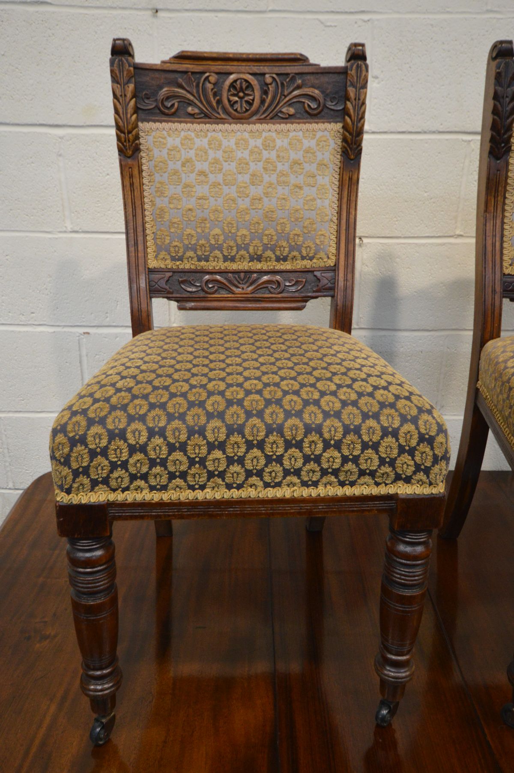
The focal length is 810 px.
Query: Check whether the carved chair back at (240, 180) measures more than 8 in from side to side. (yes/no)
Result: yes
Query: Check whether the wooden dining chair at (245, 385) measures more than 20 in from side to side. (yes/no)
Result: no
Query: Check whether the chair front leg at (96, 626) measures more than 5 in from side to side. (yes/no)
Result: no
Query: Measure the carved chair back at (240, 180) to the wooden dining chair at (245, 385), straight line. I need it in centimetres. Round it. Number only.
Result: 42
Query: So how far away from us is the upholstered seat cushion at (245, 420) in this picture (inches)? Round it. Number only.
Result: 37
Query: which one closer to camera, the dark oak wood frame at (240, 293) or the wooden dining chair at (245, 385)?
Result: wooden dining chair
